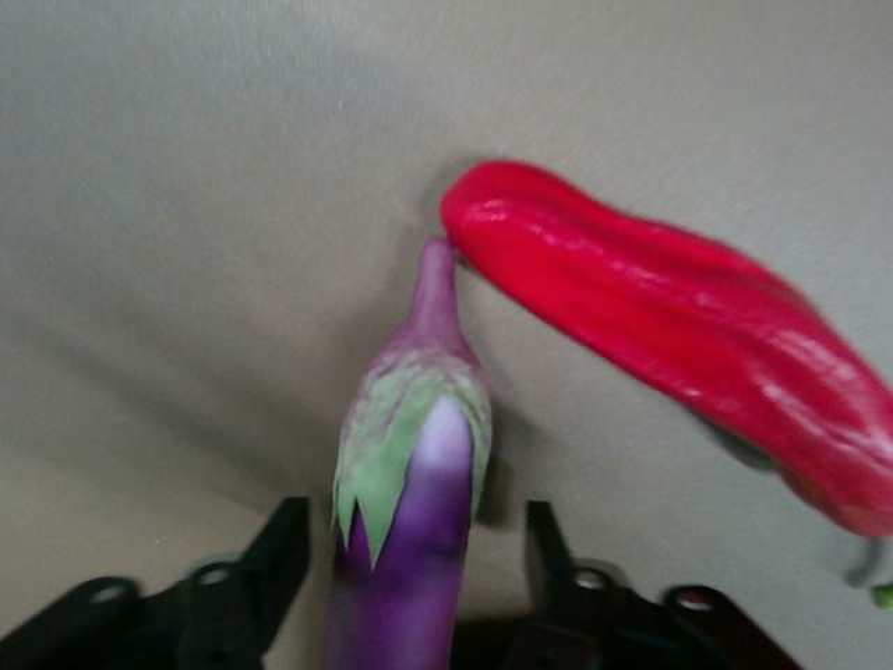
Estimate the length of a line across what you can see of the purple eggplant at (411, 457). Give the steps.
Actual size ~ 3.4 cm
Edges: (341, 448), (484, 468)
Apparent size = sqrt((484 - 341)**2 + (468 - 448)**2) = 144 px
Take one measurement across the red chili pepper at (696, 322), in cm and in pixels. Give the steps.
Actual size ~ 3.9 cm
Edges: (653, 385), (743, 255)
Apparent size = sqrt((743 - 653)**2 + (385 - 255)**2) = 158 px
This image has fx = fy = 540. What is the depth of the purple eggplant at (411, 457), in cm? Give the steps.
Depth = focal length * actual size / apparent size = 540 * 3.4 / 144 = 12.8 cm
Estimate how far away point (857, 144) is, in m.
0.13
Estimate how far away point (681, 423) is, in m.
0.15
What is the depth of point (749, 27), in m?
0.13
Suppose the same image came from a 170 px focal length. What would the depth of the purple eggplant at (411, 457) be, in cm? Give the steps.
Depth = focal length * actual size / apparent size = 170 * 3.4 / 144 = 4.0 cm
